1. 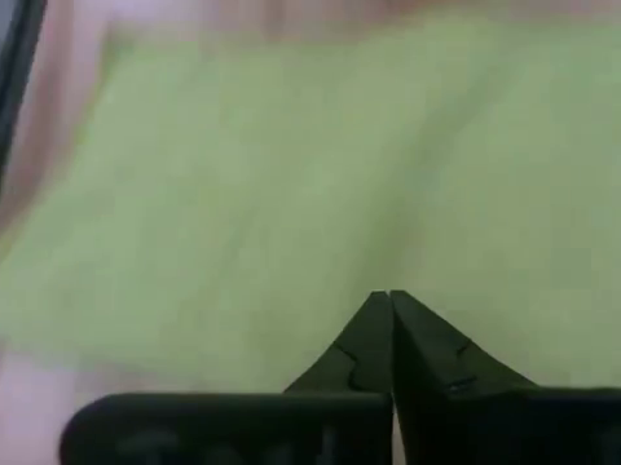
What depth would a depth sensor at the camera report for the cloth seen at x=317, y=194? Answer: Around 0.15 m.
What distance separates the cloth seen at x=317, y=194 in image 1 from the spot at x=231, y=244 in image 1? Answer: Somewhere around 0.04 m.
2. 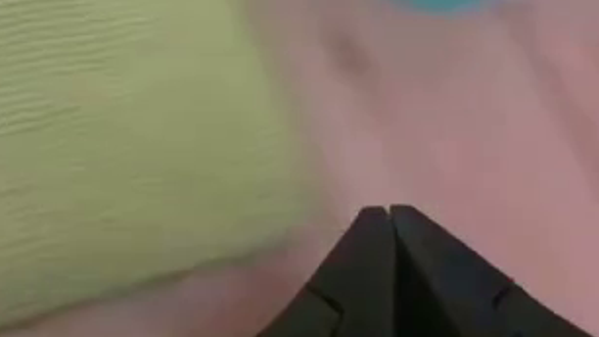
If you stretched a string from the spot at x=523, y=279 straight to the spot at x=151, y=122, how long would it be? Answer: The distance is about 0.10 m.
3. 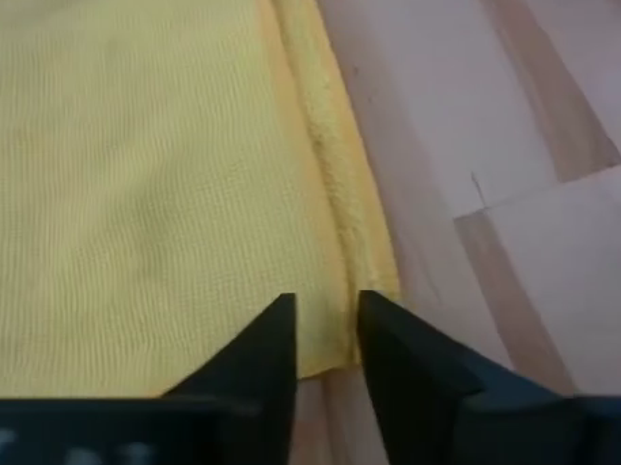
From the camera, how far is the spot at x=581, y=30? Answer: The spot at x=581, y=30 sits about 0.13 m away.
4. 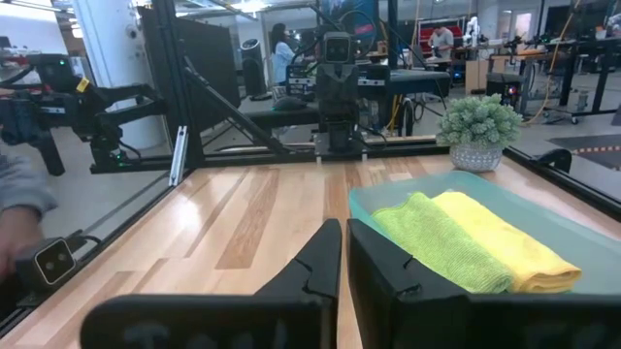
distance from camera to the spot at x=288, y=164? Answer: 0.76 m.
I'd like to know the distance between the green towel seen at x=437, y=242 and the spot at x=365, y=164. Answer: I'd say 0.41 m.
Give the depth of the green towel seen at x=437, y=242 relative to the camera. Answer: Depth: 0.31 m.
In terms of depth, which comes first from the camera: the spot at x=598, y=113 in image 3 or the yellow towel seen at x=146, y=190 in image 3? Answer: The nearer one is the spot at x=598, y=113 in image 3.
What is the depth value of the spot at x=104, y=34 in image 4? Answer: 3.54 m or so.
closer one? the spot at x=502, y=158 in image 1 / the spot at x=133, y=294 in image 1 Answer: That would be the spot at x=502, y=158 in image 1.
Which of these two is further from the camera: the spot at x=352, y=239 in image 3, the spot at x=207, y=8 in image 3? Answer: I'd go with the spot at x=207, y=8 in image 3.
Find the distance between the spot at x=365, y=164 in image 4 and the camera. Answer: Maybe 0.72 m.
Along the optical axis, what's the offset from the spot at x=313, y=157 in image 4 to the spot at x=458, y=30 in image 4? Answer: 4.01 m more distance.
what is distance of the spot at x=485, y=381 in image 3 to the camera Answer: Its depth is about 0.06 m.
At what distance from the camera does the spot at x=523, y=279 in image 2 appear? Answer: Maybe 0.16 m.
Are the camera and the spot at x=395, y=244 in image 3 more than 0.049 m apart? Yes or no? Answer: yes
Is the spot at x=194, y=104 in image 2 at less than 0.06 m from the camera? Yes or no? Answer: no
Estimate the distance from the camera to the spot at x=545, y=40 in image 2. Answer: Looks like 0.18 m.
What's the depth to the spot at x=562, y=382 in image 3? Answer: Depth: 0.10 m.
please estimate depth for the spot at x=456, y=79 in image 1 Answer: It's 0.16 m away.
